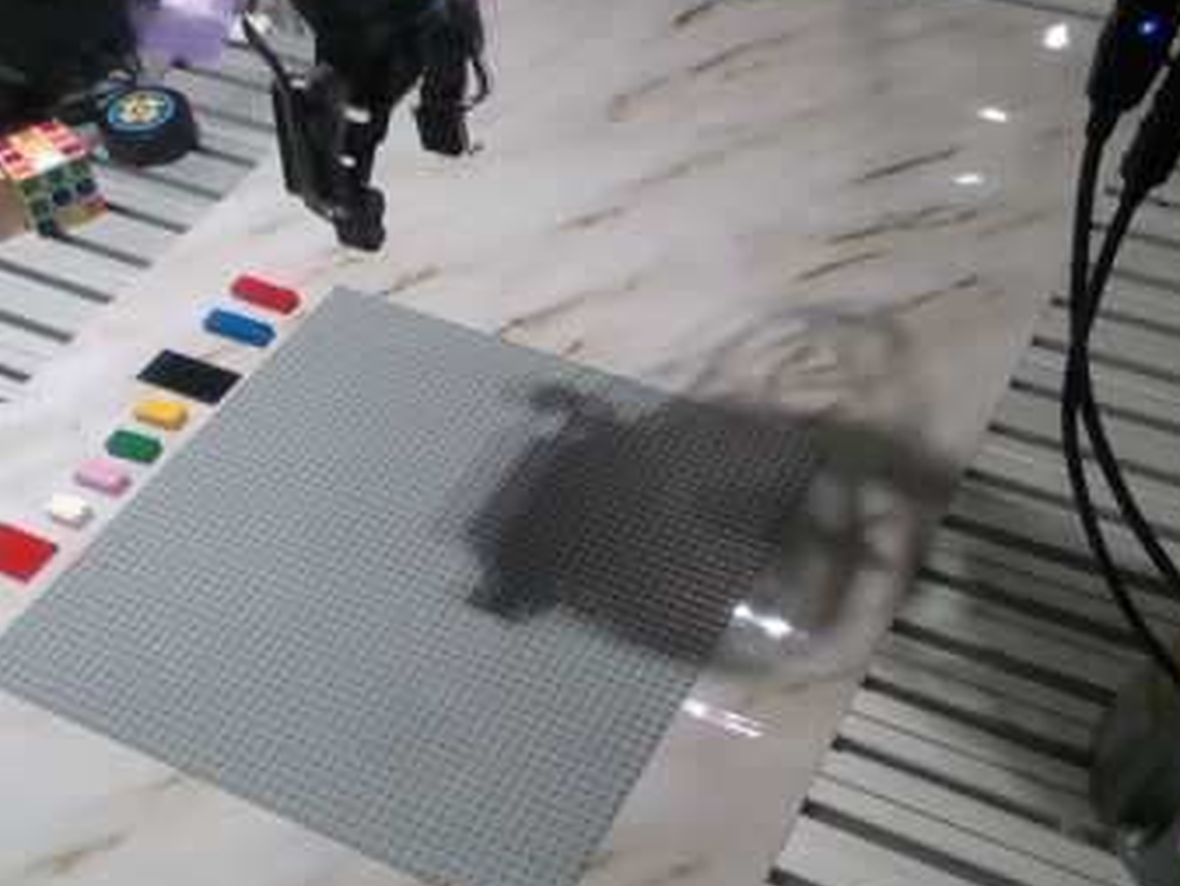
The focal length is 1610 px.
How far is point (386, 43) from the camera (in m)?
0.75
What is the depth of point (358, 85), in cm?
73.9
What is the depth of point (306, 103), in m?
0.71
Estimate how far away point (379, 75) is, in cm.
74.6
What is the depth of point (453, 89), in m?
0.82
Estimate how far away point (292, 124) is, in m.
0.73
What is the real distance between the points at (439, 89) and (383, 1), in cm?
11.9
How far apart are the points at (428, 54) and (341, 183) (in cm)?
8.2
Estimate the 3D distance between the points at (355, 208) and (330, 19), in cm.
9.4
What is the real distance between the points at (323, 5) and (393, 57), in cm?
4.3
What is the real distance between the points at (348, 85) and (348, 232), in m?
0.08
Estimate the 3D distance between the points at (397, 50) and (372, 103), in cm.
2.6
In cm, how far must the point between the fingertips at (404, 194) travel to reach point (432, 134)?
4.4
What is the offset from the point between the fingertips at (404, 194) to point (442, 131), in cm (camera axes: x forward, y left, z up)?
1.7, -1.8, 3.7
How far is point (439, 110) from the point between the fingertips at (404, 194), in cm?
4.9
